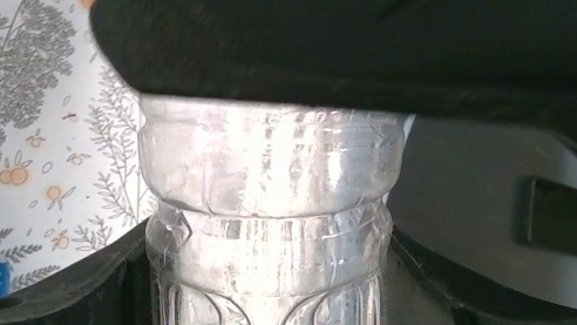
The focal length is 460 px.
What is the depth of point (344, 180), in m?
0.09
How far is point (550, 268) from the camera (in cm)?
53.0
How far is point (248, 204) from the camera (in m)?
0.09
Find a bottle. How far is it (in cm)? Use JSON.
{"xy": [270, 224], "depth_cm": 8.8}
